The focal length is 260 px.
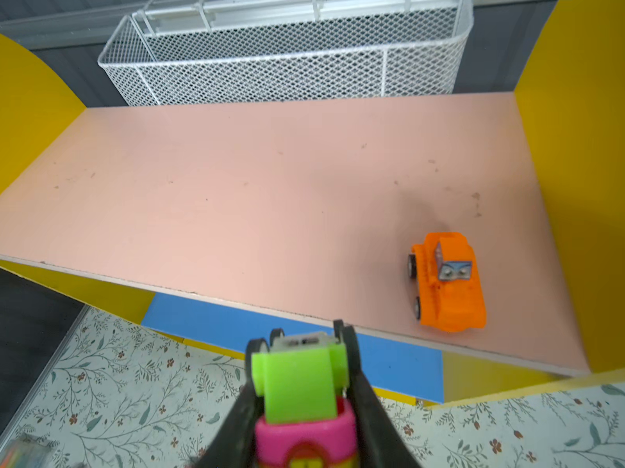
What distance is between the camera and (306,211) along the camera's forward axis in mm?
192

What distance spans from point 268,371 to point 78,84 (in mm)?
673

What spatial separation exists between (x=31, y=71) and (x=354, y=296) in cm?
41.8

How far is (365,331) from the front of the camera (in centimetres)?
14.7

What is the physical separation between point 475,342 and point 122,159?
0.331m

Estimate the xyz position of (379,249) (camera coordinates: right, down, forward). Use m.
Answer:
(0.042, 0.009, 0.166)

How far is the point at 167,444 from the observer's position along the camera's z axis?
0.487m

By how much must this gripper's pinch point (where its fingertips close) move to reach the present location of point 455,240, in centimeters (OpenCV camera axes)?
(7.0, -4.5, 2.9)

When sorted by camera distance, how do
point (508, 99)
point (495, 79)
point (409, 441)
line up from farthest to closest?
point (409, 441) → point (495, 79) → point (508, 99)

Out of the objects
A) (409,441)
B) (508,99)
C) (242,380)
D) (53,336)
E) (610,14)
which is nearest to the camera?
(610,14)

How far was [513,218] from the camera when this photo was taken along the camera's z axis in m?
0.162

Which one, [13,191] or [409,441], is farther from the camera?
[409,441]

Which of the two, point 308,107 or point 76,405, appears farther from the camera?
point 76,405

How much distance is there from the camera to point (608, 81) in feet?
0.409

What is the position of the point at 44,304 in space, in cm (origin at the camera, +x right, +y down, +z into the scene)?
(-65.8, 16.3, 63.6)

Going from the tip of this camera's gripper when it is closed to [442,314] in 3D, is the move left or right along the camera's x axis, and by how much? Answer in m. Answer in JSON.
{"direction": "right", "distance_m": 0.063}

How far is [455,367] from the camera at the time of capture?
308 millimetres

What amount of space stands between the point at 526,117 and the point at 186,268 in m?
0.268

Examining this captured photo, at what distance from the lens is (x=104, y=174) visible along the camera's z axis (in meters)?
0.258

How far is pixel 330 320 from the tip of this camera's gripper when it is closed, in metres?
0.055

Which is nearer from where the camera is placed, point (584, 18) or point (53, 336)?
point (584, 18)

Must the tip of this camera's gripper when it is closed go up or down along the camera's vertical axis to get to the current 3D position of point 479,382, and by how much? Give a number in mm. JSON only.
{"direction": "down", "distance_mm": 74}

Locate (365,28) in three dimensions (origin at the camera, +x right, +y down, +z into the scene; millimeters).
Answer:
(59, -218, 293)

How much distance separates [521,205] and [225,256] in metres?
0.195

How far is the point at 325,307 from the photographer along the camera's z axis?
6.03 inches

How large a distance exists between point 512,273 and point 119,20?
51.6 cm

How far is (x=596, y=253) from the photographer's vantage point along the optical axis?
12.2cm
